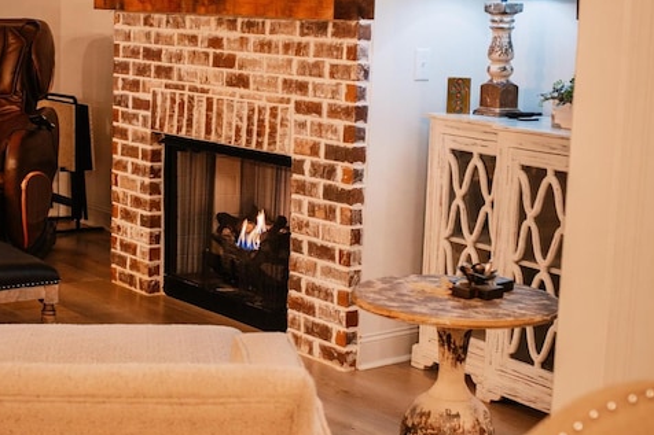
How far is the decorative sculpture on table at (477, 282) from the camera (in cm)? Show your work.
Endpoints: (449, 279), (514, 285)
Real size: about 15.6 cm
Size in pixels = sqrt((514 - 449)^2 + (285 - 279)^2) = 65 px
Focal length: about 1250 px
Depth = focal length * real size / size in pixels = 1250 * 15.6 / 65 = 300.0 cm
